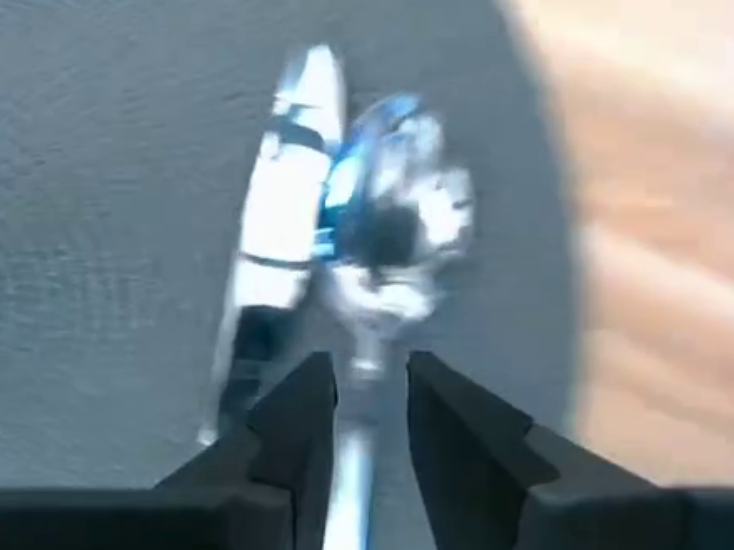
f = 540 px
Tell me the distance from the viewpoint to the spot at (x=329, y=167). About 145 mm
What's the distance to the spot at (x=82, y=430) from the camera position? About 150 mm
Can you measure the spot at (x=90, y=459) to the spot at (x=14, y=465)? About 24 mm
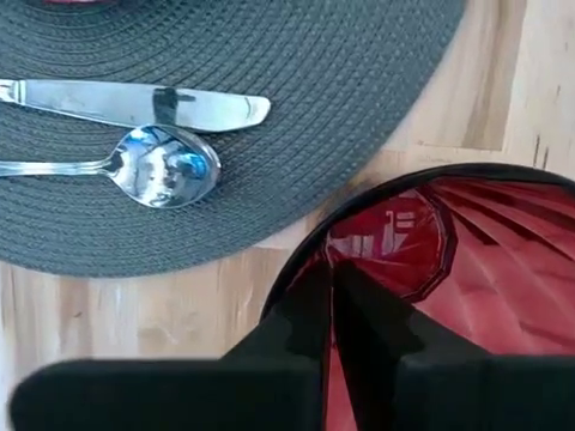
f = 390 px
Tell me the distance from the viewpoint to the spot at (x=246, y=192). About 189 mm
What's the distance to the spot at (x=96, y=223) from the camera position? About 198 mm
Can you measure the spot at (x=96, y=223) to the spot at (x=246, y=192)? About 80 mm
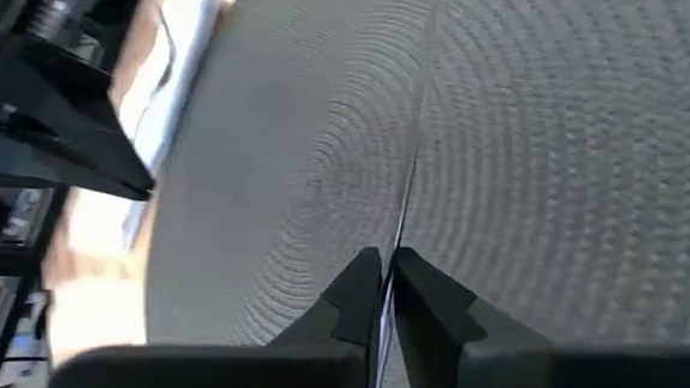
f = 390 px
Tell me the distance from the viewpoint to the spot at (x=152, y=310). About 286 mm
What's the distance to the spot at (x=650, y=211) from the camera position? About 98 mm
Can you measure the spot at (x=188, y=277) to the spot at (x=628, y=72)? About 257 mm
